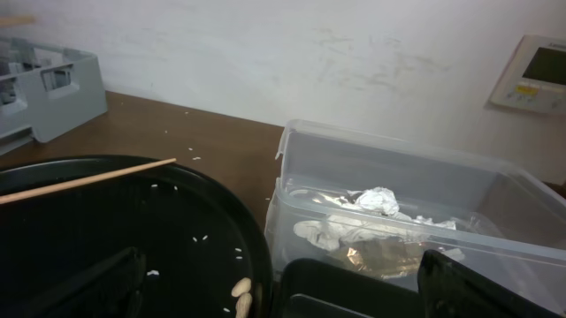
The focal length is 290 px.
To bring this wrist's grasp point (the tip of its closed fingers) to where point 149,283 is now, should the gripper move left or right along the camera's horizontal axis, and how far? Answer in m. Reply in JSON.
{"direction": "left", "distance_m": 0.119}

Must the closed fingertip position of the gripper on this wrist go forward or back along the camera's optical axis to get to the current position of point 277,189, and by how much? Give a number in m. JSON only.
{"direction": "forward", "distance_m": 0.161}

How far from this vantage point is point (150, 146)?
472mm

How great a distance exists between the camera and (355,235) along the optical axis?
0.256 m

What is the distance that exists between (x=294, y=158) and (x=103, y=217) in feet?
0.805

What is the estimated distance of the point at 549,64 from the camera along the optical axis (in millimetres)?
499

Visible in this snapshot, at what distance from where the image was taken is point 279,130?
60.8cm

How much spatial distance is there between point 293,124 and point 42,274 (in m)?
0.300

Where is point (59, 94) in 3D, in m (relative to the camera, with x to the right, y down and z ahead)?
(-0.345, -0.100, 0.444)

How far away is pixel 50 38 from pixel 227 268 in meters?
0.648

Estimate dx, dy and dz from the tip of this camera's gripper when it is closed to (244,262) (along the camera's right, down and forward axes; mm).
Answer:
(-37, 72, 198)

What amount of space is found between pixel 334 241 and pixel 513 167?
28.9 centimetres

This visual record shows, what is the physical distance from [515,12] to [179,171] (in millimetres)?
595

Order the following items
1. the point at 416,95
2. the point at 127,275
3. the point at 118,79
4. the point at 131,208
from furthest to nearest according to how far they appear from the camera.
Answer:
the point at 118,79, the point at 416,95, the point at 131,208, the point at 127,275

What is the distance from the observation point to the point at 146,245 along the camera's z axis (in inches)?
11.61

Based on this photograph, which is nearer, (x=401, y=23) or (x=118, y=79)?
(x=401, y=23)

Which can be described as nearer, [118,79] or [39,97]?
[39,97]

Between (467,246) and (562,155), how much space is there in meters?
0.548

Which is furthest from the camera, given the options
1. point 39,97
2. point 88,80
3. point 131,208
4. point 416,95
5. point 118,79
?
point 118,79

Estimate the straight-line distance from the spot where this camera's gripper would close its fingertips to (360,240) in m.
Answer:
0.185

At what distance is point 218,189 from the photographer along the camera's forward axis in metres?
0.366

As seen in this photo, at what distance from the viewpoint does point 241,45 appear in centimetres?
56.1

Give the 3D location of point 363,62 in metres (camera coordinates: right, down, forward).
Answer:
(0.158, -0.183, 0.547)

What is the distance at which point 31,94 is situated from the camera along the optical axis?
1.295 ft

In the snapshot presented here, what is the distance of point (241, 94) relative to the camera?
2.002 feet

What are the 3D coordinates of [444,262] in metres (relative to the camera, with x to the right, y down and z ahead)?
(0.047, 0.030, 0.082)

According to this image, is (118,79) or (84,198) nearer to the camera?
(84,198)
